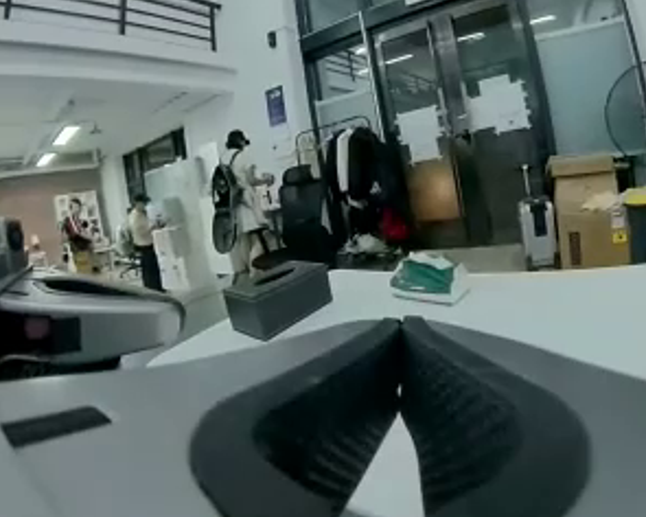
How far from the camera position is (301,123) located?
3640 mm

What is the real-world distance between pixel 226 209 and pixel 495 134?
2834 mm

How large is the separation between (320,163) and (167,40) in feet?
8.191

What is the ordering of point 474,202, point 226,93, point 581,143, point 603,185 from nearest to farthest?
1. point 603,185
2. point 581,143
3. point 474,202
4. point 226,93

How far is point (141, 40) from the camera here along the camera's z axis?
299.7 centimetres

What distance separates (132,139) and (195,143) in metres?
1.879

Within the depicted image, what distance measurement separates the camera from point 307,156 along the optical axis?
362.3cm

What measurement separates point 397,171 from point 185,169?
9.727ft

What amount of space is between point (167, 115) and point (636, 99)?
6.148m

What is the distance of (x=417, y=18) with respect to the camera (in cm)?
264.5

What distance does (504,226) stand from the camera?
9.544 ft

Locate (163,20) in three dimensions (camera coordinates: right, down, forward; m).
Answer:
(-2.168, -2.723, 3.367)

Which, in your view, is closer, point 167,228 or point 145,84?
point 145,84

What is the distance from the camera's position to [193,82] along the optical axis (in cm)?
365.8

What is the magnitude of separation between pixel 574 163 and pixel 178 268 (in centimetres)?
513.4

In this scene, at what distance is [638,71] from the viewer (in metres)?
1.640

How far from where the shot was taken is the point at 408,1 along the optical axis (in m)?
2.554

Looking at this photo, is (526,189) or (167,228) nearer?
(526,189)

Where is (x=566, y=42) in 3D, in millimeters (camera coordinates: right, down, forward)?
(2092, -1801, 1936)

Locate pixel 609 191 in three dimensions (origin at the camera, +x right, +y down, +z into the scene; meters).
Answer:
(2.032, -0.357, 1.783)

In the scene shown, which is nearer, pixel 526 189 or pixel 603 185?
pixel 603 185

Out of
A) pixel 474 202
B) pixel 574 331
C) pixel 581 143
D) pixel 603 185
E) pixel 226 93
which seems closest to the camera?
pixel 574 331

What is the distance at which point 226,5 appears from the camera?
375.0 centimetres
